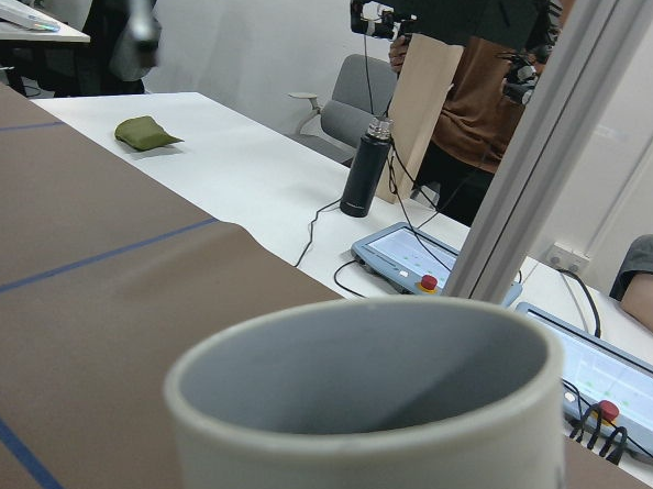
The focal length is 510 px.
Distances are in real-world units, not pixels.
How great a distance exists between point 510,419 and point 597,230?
8.062 feet

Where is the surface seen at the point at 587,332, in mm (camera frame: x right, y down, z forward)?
(469, 158, 904)

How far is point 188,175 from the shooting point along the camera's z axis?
113.9cm

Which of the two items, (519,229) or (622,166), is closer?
(519,229)

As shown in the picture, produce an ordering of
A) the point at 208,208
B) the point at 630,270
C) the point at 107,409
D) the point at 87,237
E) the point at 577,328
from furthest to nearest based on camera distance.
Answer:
1. the point at 630,270
2. the point at 208,208
3. the point at 577,328
4. the point at 87,237
5. the point at 107,409

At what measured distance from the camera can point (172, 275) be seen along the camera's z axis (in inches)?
25.22

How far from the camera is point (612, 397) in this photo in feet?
2.53

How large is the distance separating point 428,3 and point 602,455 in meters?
0.93

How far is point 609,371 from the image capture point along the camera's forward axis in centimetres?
82.8

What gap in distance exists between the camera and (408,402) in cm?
14.8

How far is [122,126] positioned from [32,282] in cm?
72.1

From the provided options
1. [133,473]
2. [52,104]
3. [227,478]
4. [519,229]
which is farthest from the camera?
[52,104]

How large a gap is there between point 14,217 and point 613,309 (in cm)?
113.3

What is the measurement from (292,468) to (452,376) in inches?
2.75

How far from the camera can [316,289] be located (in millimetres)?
690

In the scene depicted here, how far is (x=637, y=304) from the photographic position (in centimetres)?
107.8

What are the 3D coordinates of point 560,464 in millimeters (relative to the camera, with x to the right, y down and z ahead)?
(48, 45, 103)

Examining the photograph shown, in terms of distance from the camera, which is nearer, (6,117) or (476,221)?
(476,221)

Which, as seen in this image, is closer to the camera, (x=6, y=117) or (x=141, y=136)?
(x=6, y=117)

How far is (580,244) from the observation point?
2296 millimetres

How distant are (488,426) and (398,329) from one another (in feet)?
0.19

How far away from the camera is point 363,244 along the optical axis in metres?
1.00

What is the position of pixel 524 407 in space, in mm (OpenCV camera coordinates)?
(36, 30, 91)
